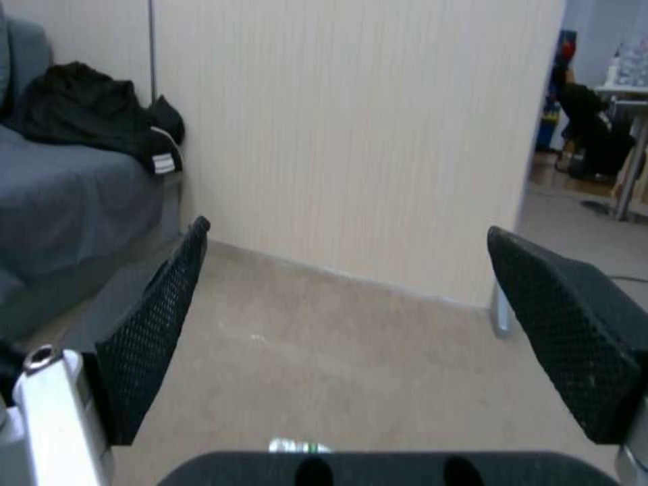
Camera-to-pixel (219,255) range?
Its depth is about 121.2 centimetres.
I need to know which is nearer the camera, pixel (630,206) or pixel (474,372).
Looks like pixel (474,372).
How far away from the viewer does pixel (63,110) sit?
Roughly 103.5 centimetres from the viewpoint.
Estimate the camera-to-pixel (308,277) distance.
116.3 centimetres, roughly.
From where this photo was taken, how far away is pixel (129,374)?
8.0 centimetres.
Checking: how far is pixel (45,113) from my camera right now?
102.9 centimetres or so.
